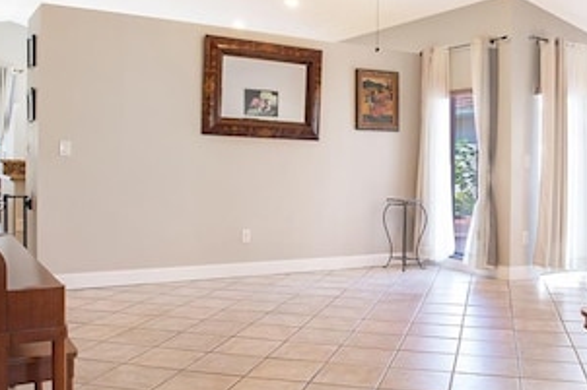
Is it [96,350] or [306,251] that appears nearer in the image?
[96,350]

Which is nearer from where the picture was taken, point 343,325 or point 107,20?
point 343,325

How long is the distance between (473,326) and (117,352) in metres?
2.18

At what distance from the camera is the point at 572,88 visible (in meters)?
5.89

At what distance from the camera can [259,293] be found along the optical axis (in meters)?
5.04

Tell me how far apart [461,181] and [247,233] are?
2373mm

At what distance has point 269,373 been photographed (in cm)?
305

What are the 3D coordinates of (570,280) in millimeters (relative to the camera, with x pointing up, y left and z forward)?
(-831, -2685, 5613)

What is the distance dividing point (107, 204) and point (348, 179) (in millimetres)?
2318

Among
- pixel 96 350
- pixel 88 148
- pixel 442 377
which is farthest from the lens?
pixel 88 148

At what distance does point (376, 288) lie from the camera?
208 inches

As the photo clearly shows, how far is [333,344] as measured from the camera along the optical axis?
140 inches

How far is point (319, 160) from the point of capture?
616 centimetres

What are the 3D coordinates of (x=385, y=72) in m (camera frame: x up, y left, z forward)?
(1.30, -1.00, 6.48)

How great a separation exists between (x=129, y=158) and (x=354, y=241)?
7.72 ft

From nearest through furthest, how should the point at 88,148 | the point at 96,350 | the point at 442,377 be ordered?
the point at 442,377 < the point at 96,350 < the point at 88,148

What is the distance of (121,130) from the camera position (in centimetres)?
542

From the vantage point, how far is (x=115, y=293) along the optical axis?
5.06 m

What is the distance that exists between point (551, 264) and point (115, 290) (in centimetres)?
400

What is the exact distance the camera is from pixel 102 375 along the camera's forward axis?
10.1 feet

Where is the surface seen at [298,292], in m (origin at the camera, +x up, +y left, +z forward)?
(-0.81, -0.06, 5.11)

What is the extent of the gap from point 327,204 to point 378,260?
34.0 inches
